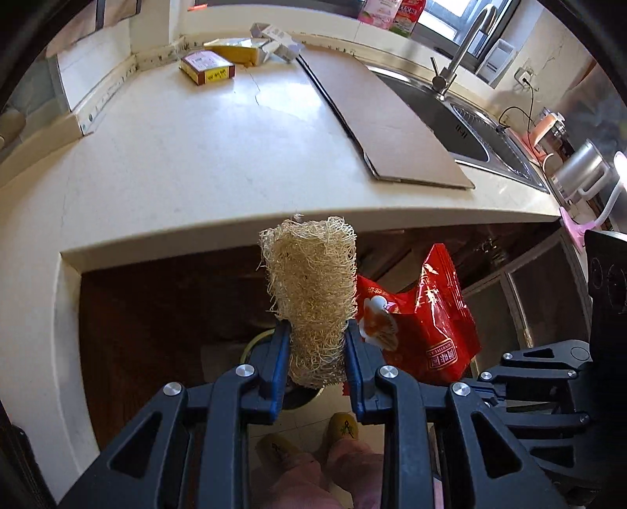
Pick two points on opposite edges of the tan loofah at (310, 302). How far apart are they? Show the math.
Actual span ≈ 4.0 cm
Opposite edges: (273, 305), (355, 300)
Apparent span = √((355 − 273)² + (305 − 300)²) = 82 px
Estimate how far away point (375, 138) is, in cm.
24.3
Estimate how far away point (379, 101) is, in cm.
30.6
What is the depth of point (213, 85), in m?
0.253
